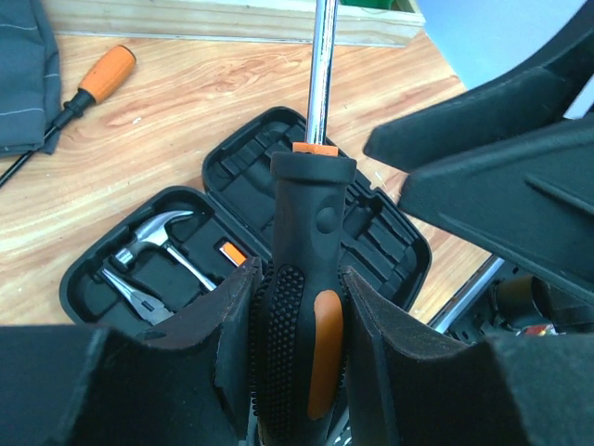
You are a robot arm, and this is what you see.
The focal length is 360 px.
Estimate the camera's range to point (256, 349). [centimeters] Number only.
10.4
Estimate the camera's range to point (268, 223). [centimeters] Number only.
35.9
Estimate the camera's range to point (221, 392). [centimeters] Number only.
7.6
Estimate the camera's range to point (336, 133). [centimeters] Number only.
46.4
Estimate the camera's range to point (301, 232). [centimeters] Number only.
9.8
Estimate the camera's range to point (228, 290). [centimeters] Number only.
10.9
